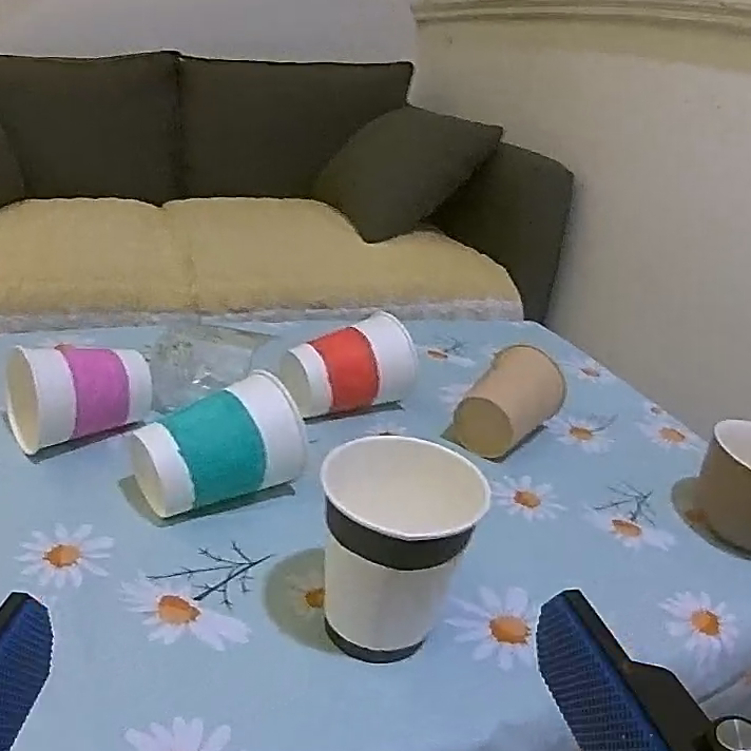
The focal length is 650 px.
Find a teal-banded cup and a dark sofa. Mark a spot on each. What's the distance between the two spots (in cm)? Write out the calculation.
Teal-banded cup: pixel (219, 457), depth ≈ 36.2 cm
Dark sofa: pixel (169, 191), depth ≈ 133.5 cm
Gap in the image plane ≈ 57.5 cm
Depth gap = 133.5 - 36.2 = 97.3 cm
Total distance = √(gap in the image plane² + depth gap²) = √(57.5² + 97.3²) = 113.0 cm
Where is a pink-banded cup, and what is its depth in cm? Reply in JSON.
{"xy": [78, 397], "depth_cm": 40.5}
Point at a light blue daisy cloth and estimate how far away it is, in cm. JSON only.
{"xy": [82, 667], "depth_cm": 27.2}
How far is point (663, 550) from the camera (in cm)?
38.3
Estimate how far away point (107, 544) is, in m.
0.35
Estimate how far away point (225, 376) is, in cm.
44.1
